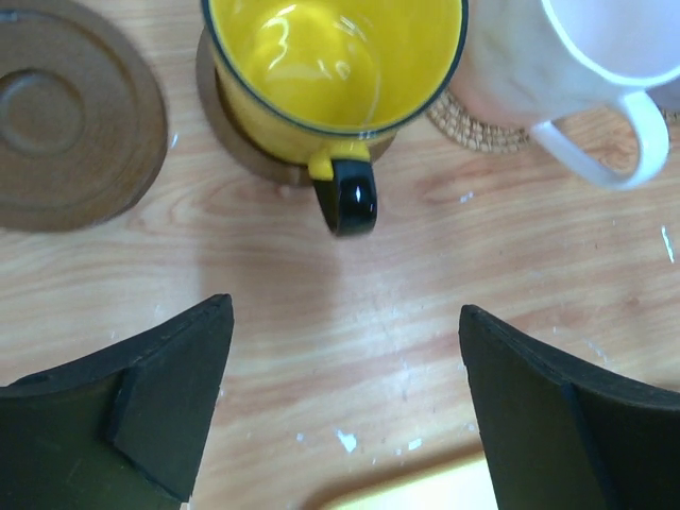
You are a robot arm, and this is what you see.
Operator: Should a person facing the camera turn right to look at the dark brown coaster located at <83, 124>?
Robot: Yes
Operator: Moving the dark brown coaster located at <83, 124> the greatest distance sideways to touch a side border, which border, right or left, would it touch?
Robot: Right
